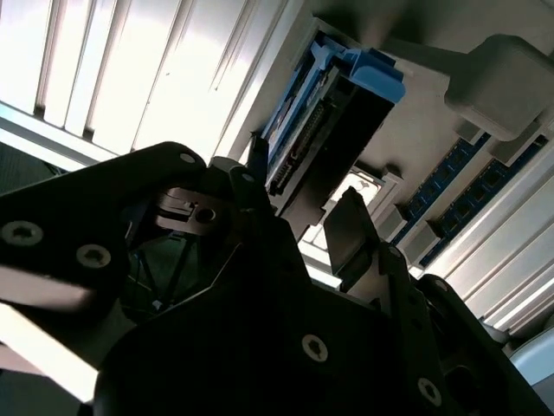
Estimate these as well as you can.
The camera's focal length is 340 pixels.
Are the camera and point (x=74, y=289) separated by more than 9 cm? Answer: no
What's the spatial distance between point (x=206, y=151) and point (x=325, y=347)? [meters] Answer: 0.244 m
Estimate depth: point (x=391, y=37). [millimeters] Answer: 237 mm
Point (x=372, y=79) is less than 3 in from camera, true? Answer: no
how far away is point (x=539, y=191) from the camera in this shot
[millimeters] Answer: 299 mm
